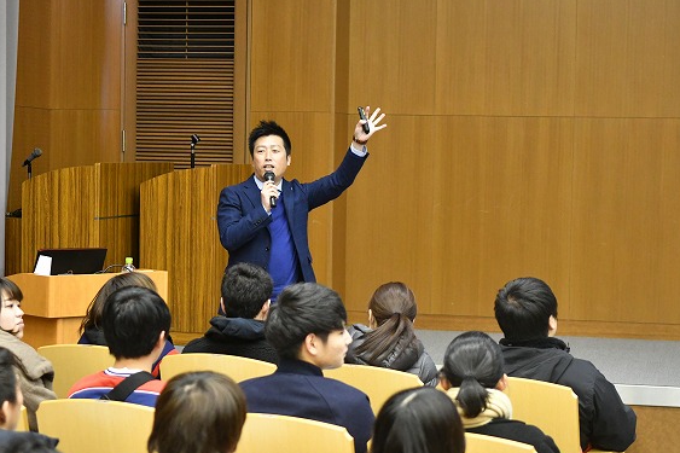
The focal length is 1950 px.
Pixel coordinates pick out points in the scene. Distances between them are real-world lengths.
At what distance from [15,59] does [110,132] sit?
7.48ft

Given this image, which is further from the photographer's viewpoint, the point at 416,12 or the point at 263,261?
the point at 416,12

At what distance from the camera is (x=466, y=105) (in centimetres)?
1497

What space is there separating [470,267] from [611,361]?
293 centimetres

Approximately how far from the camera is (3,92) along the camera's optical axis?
12.3 m

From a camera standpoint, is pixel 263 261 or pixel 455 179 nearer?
pixel 263 261

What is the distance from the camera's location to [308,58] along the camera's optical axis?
1436 centimetres

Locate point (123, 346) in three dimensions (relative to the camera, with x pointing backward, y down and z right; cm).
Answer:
(-560, 34, -62)

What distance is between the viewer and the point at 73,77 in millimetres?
15015

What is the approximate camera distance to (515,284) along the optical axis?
6939 millimetres

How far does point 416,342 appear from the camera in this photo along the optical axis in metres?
7.25

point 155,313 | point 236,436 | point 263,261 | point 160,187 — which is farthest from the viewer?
point 160,187

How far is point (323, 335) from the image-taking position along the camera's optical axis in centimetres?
541

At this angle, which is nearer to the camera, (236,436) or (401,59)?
(236,436)

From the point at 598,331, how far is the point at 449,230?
4.54 ft

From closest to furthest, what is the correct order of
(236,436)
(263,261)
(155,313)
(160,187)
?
1. (236,436)
2. (155,313)
3. (263,261)
4. (160,187)

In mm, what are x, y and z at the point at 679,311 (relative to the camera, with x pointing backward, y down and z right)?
(-14509, 628, 2521)

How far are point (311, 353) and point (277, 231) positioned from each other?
3764 mm

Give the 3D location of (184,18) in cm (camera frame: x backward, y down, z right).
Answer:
(-1479, -157, -118)

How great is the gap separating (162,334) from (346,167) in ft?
11.7

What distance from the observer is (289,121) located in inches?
568

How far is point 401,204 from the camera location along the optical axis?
15.1 m

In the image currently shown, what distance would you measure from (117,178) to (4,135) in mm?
764
